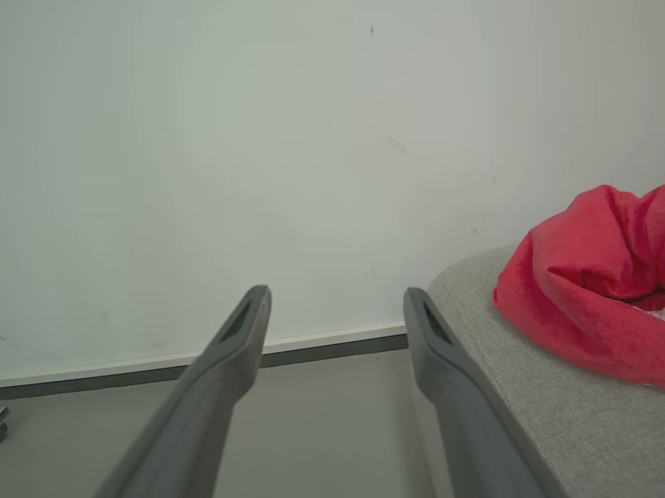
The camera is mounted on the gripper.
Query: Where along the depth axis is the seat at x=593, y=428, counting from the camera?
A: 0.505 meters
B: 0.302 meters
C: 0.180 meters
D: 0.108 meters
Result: C: 0.180 meters
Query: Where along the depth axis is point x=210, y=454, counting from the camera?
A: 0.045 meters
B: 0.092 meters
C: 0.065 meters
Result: C: 0.065 meters
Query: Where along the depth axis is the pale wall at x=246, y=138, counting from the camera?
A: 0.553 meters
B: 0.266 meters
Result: A: 0.553 meters
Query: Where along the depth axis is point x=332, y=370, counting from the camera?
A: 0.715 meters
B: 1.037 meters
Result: A: 0.715 meters
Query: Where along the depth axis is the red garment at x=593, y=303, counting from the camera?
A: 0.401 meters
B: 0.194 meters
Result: B: 0.194 meters
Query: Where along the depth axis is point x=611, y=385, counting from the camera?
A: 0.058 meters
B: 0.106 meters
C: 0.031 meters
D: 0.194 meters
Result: D: 0.194 meters
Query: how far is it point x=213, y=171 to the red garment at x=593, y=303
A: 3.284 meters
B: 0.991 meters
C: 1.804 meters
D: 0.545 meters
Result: D: 0.545 meters
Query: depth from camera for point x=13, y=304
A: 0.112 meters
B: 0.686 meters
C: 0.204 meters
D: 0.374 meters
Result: B: 0.686 meters
